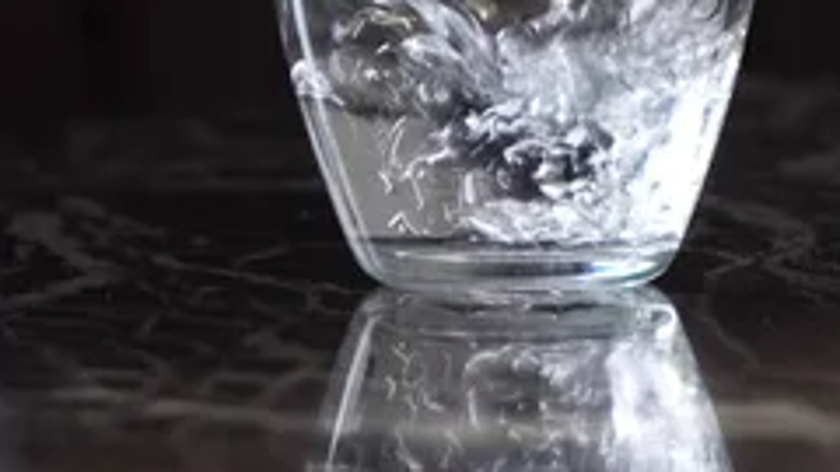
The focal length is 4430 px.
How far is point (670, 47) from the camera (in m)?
0.721
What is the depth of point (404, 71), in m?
0.714
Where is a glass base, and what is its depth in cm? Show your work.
Pixel: (505, 267)
Edge pixels: (355, 256), (666, 267)
Size in the image = sqrt((666 - 355)^2 + (267 - 256)^2) = 311 px
Real size ≈ 5.1 cm
Distance from the camera = focal length * real size / size in the image = 4430 * 5.1 / 311 = 72.6 cm
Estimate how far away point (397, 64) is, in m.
0.715
